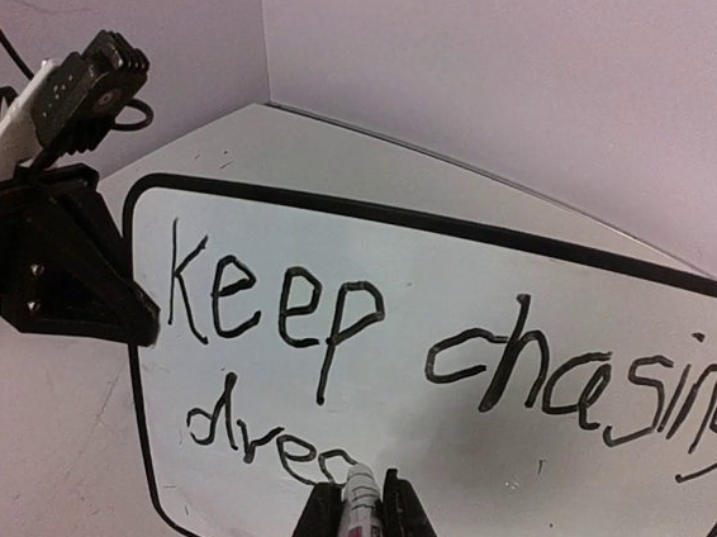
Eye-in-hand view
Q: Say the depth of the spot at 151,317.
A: 18.0 cm
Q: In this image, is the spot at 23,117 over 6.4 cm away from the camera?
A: yes
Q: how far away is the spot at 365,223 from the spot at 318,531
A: 9.8 cm
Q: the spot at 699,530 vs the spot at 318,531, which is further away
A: the spot at 699,530
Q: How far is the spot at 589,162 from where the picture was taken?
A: 49.8 cm
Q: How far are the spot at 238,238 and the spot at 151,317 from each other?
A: 6.1 cm
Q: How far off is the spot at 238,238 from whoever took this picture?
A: 16.0 cm
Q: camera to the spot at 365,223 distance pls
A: 14.5 cm
